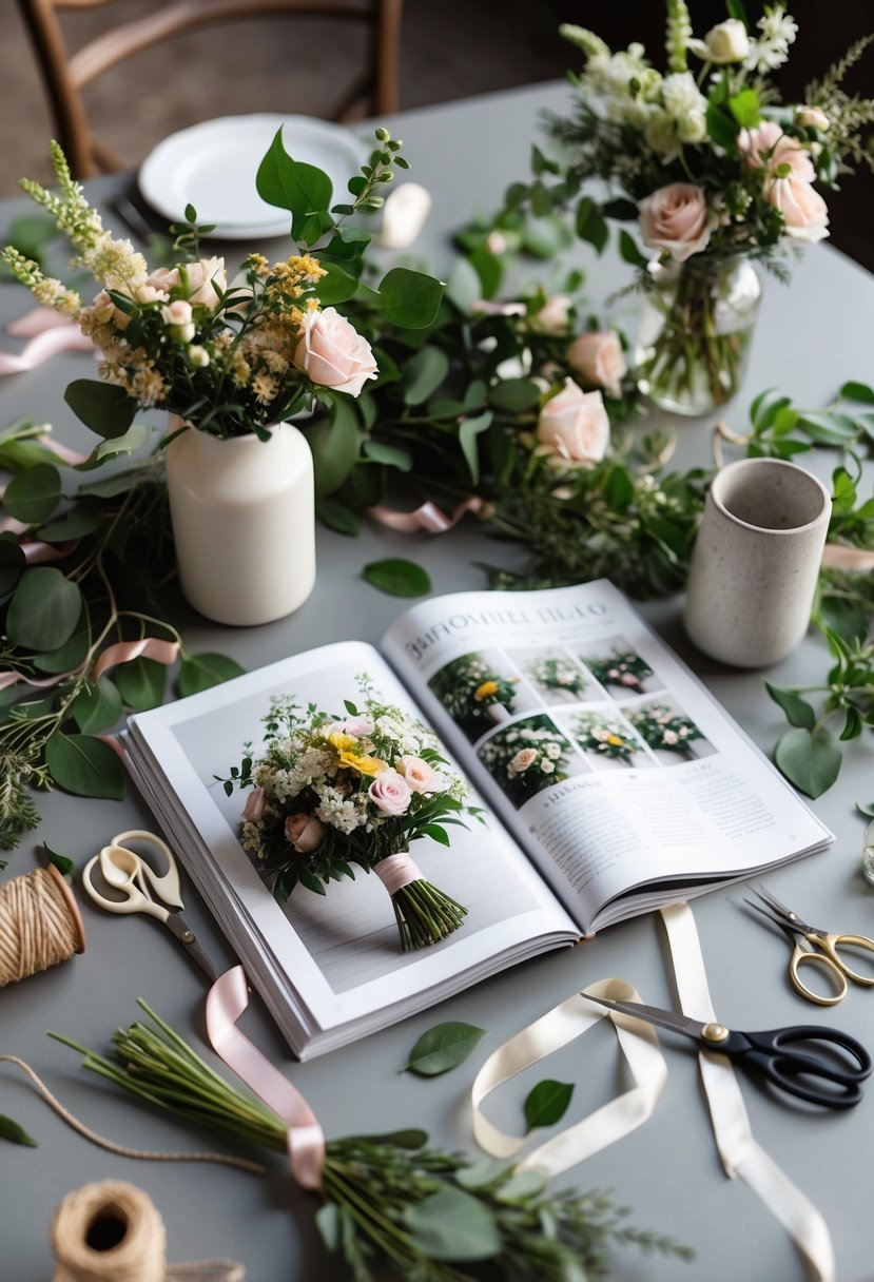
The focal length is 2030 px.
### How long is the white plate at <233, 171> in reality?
Approximately 192 mm.

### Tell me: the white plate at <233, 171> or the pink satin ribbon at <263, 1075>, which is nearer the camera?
It's the pink satin ribbon.

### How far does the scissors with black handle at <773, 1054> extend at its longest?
163 mm or so.

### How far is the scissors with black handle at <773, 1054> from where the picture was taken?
1132 mm or so.

